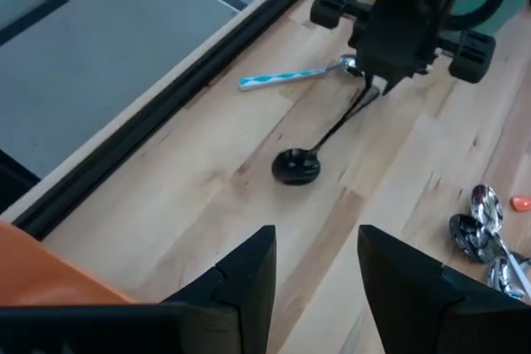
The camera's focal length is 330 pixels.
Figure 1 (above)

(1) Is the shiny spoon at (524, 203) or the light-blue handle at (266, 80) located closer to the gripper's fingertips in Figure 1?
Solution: light-blue handle
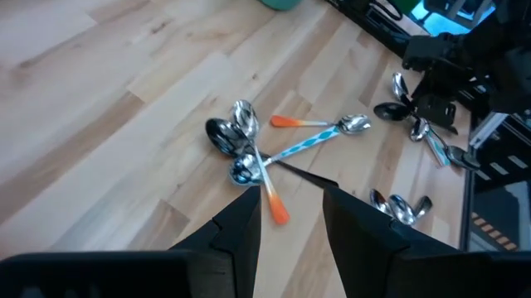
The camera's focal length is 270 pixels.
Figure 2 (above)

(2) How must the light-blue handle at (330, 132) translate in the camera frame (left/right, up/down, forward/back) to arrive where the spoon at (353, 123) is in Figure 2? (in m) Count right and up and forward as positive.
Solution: (0.038, 0.015, 0.010)
